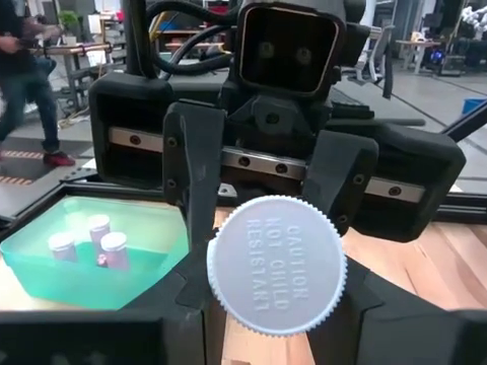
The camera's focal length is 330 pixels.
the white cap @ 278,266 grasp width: 0.026m
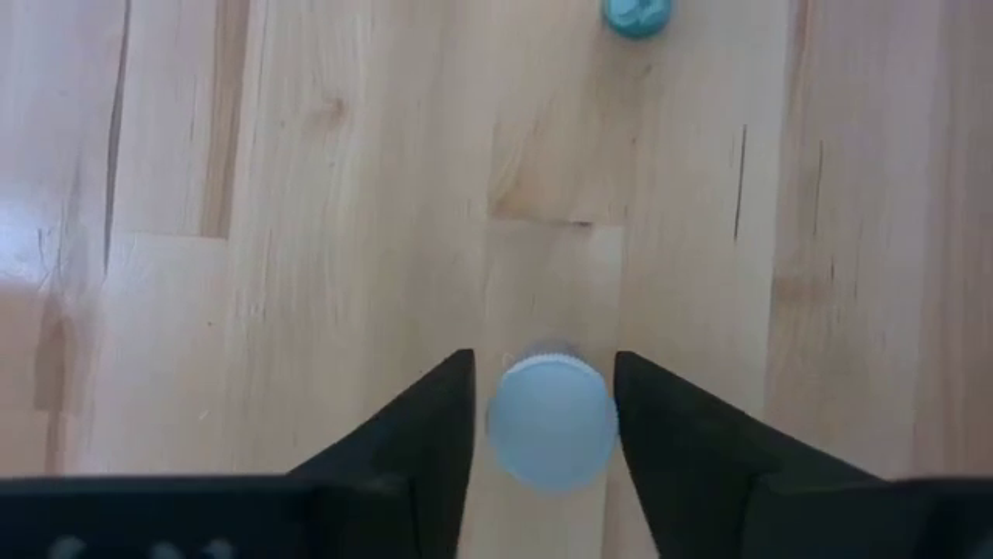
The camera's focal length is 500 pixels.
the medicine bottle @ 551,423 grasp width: 0.027m
